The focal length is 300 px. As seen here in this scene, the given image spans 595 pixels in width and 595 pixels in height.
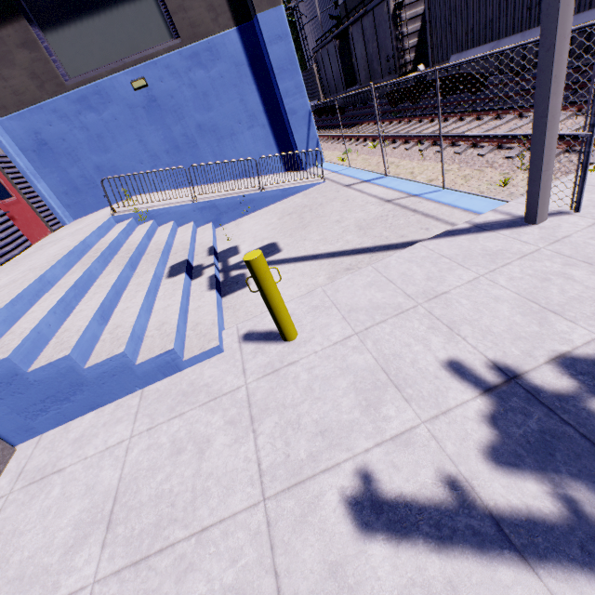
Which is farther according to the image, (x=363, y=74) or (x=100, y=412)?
(x=363, y=74)

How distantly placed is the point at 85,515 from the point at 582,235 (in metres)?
5.95

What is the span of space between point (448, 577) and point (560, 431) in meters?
1.19

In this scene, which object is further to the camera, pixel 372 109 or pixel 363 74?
pixel 372 109

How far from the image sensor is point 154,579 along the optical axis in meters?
2.09

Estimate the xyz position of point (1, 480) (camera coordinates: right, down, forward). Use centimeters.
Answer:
(-338, 208, 339)

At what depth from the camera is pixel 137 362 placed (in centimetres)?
375

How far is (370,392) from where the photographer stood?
273cm

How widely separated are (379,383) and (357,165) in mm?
9419

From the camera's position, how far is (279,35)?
1007 centimetres

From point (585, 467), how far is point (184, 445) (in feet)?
10.2

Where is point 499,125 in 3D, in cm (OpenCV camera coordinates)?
(556, -472, 819)

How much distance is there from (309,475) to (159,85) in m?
12.7

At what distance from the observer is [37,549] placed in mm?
2561

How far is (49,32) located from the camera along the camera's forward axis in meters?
9.09

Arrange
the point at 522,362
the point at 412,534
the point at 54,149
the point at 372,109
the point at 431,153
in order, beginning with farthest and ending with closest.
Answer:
1. the point at 372,109
2. the point at 54,149
3. the point at 431,153
4. the point at 522,362
5. the point at 412,534

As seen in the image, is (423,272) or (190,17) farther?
(190,17)

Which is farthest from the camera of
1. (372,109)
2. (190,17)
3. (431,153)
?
(372,109)

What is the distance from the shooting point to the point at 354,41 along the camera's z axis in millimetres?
17031

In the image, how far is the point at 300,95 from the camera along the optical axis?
11.0 meters

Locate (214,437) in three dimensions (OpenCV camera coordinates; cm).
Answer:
(-81, 136, 290)

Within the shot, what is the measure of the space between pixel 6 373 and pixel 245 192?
7601 mm

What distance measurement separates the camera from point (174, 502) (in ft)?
8.20
